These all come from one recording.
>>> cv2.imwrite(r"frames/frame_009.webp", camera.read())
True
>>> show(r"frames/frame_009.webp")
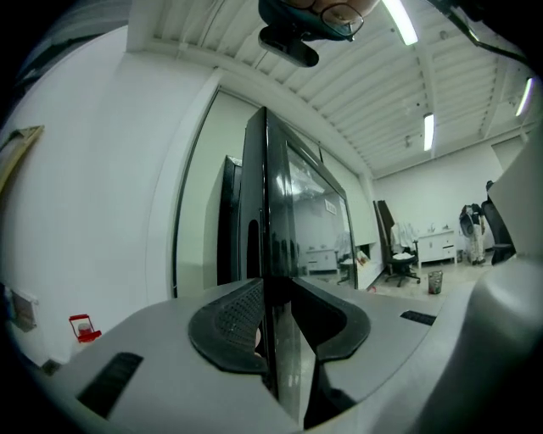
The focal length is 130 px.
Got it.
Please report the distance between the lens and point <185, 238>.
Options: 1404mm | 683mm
683mm
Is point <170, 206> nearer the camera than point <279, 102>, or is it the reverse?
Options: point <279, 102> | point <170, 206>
point <170, 206>
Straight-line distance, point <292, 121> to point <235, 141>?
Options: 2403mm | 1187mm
1187mm
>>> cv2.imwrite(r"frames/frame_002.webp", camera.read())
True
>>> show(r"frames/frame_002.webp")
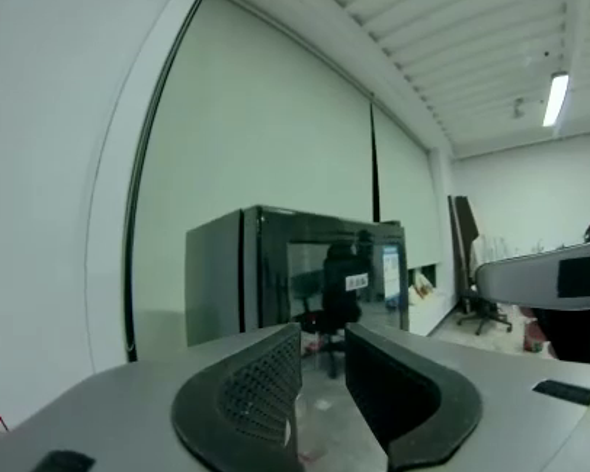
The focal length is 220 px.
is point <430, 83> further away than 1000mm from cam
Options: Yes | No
Yes
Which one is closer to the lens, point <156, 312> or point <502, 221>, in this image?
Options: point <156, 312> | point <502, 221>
point <156, 312>
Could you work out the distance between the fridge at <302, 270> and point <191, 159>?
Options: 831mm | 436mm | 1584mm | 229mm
831mm
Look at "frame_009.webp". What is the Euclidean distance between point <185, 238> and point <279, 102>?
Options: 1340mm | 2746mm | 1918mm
1918mm
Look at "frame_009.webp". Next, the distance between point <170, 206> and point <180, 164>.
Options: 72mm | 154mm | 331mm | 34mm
331mm
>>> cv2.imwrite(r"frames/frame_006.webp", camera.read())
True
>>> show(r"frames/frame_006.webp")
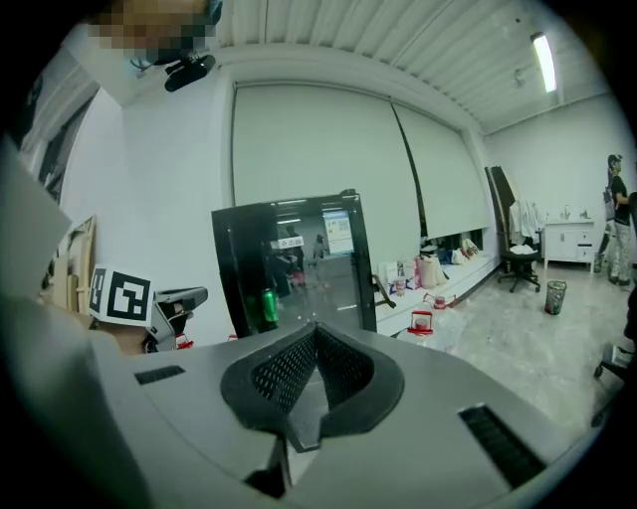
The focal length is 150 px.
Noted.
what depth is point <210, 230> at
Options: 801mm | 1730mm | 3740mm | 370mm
801mm
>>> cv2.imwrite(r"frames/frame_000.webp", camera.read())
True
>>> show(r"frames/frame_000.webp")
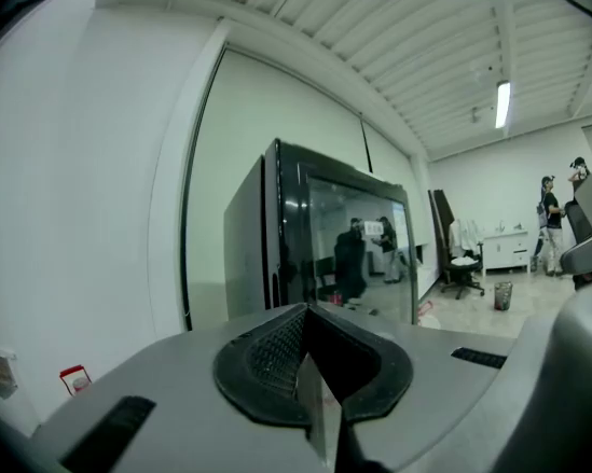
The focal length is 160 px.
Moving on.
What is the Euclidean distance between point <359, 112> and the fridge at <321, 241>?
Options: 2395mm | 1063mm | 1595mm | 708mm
2395mm
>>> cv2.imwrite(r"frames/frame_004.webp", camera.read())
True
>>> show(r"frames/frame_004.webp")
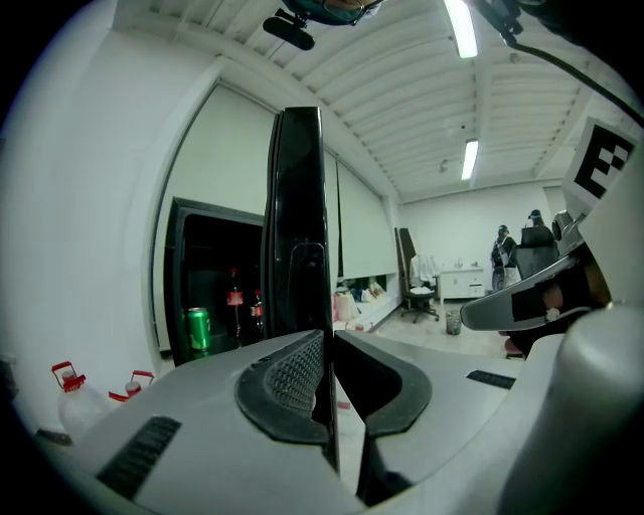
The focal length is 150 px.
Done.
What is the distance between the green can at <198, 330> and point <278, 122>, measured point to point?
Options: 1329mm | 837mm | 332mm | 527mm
527mm
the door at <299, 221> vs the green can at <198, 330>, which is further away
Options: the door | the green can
the green can
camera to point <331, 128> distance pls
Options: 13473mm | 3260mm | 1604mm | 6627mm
1604mm
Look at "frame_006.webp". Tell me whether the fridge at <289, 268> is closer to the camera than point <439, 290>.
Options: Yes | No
Yes
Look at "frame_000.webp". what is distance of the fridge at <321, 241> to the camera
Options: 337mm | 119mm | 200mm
200mm
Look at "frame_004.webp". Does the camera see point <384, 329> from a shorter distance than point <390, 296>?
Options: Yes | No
Yes
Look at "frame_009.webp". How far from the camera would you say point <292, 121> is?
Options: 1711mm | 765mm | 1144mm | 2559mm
1711mm
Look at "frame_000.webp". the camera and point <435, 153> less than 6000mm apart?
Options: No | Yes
Yes
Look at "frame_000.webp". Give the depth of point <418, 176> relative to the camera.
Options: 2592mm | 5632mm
2592mm
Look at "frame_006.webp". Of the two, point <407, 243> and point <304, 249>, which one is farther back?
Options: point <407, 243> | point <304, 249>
point <407, 243>
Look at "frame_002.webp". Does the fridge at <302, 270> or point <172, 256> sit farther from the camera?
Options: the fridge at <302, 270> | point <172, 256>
point <172, 256>
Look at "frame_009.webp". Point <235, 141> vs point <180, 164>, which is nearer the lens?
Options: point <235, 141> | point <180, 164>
point <180, 164>
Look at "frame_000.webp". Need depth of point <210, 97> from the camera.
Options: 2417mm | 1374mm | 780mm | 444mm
780mm
